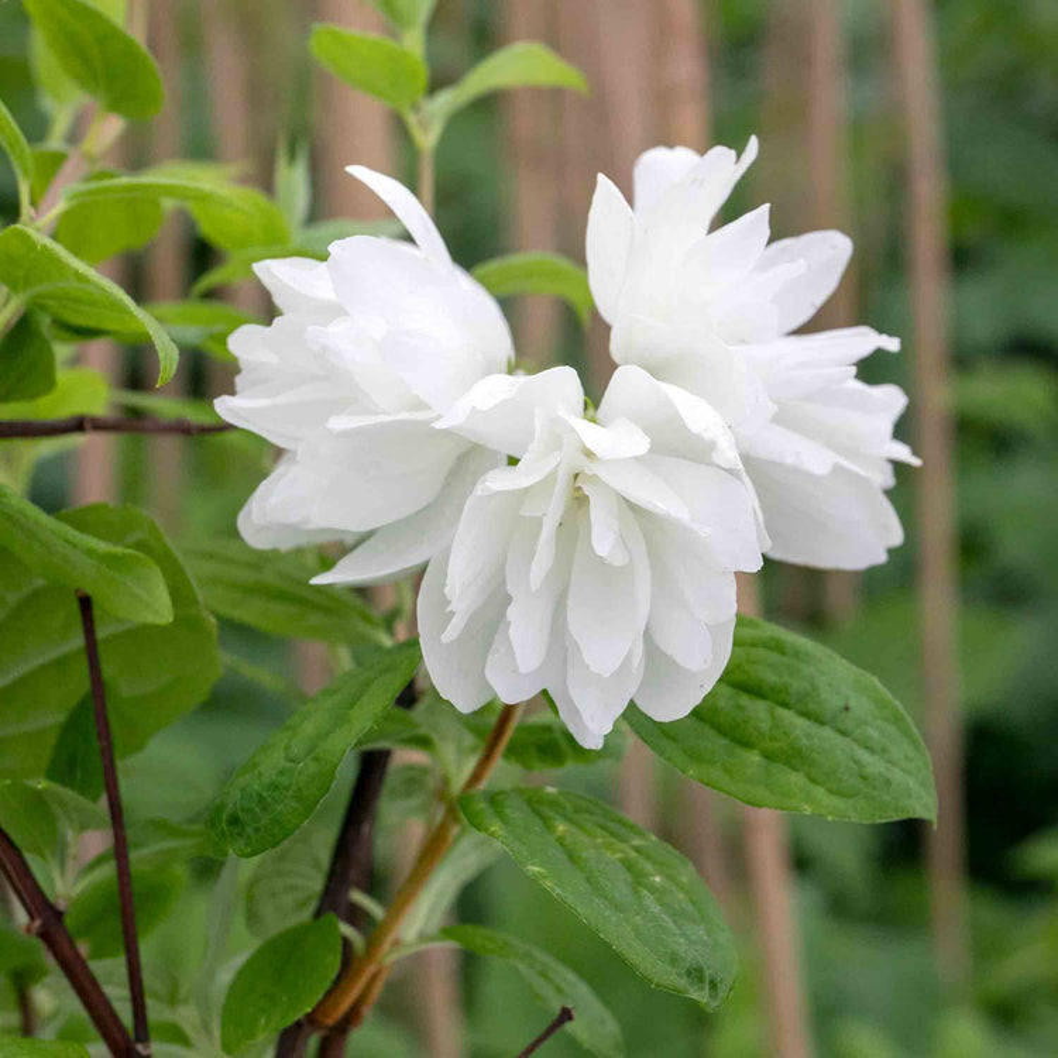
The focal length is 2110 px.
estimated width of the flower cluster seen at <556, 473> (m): 0.086
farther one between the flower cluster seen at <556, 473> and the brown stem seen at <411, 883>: brown stem
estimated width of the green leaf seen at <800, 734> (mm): 22
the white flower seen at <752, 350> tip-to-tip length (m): 0.061
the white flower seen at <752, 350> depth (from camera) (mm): 272
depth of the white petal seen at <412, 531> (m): 0.277
